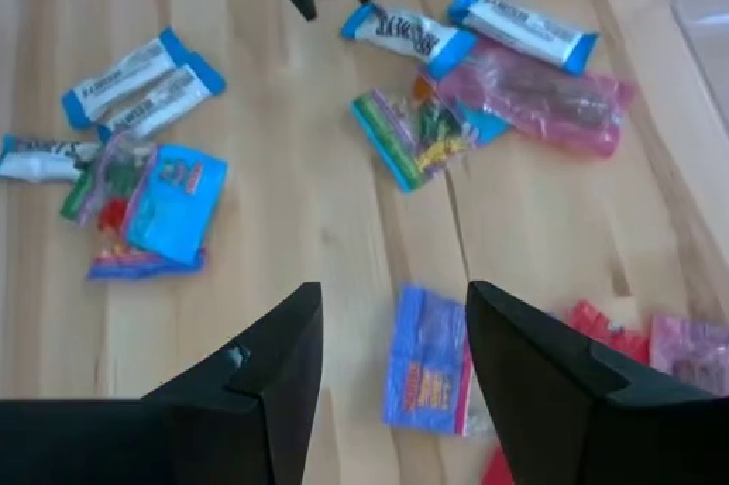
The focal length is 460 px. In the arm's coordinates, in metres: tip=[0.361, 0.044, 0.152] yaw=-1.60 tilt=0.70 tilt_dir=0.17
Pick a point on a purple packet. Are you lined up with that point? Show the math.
Purple packet: pixel (429, 358)
Spot straight below the gripper: (429, 350)
Offset right in the image ≈ -0.001 m
Offset up in the image ≈ -0.005 m
Image right, in the arm's axes = (cos(yaw), sin(yaw)) = (cos(-1.60), sin(-1.60)) = (-0.029, -1.000)
Image up, in the arm's axes = (-sin(yaw), cos(yaw)) = (1.000, -0.029)
Move = offset right × image right + offset up × image up = -0.001 × (-0.029, -1.000) + (-0.005) × (1.000, -0.029) = (-0.005, 0.001) m
Goal = tip + move = (0.361, 0.044) + (-0.005, 0.001) = (0.356, 0.045) m
Length of the move = √((-0.005)² + 0.001²) = 0.005 m
Lined up (within 0.02 m)? 0.005 < 0.02, so yes
